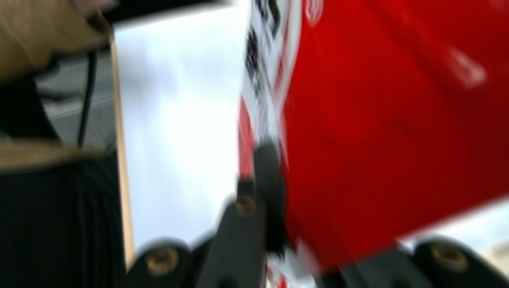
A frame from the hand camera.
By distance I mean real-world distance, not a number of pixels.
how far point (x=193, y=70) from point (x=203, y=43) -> ~6.9 cm.
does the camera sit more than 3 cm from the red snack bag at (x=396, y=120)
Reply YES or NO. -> YES.
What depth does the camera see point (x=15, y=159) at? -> ~35.2 cm.
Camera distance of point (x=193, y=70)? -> ~42.4 cm.
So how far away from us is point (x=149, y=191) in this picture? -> ~31.0 cm.
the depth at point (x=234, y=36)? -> ~46.8 cm.
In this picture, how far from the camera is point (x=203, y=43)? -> ~46.1 cm.
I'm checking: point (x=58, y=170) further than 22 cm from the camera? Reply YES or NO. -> YES.
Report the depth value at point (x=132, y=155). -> ~34.0 cm.
